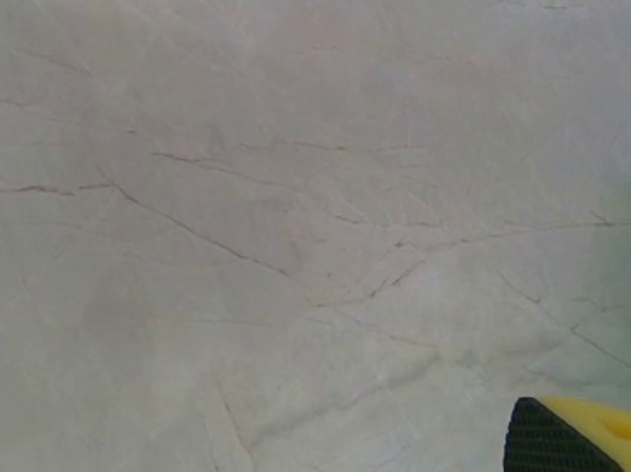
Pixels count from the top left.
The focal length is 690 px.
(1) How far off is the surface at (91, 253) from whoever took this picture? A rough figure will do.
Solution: 196mm.
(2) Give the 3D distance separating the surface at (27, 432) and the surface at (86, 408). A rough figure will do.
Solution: 17mm.
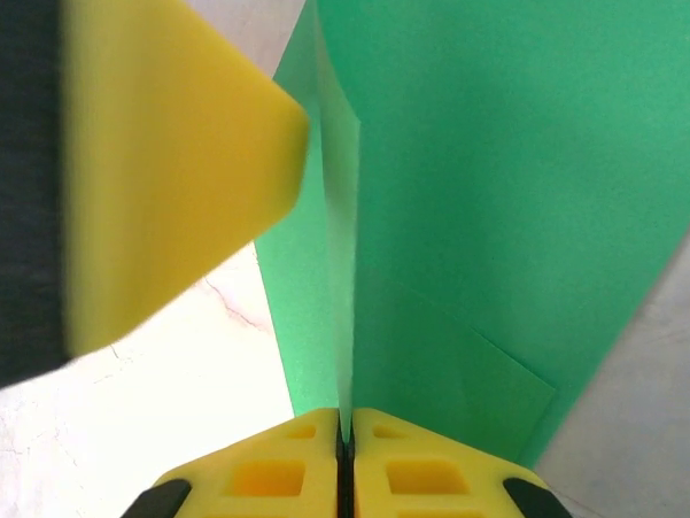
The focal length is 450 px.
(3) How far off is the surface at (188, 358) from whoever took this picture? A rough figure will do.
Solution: 136mm.
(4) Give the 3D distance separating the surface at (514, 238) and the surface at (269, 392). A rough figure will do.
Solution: 73mm.
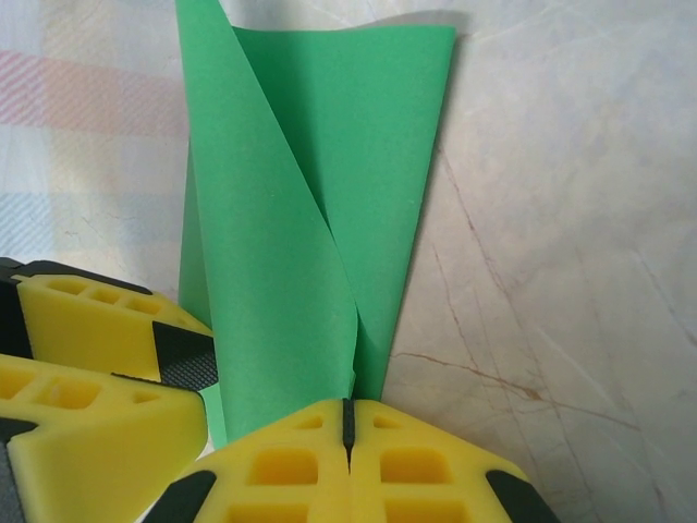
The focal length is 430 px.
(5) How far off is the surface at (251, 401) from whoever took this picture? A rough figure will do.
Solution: 108mm.
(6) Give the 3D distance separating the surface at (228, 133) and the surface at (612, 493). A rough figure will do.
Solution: 97mm.
